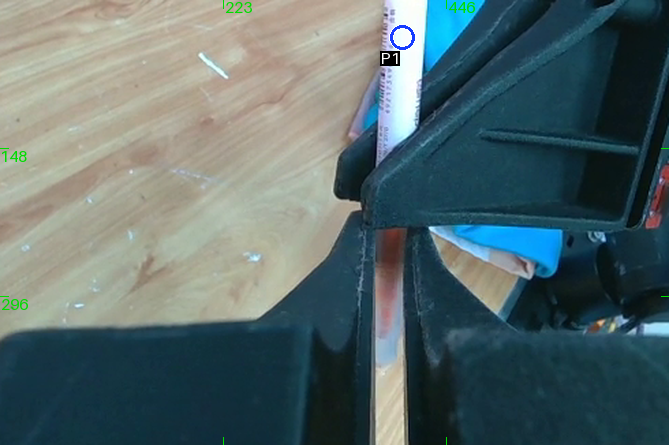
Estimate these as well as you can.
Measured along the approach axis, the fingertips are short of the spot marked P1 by 1.7 cm.
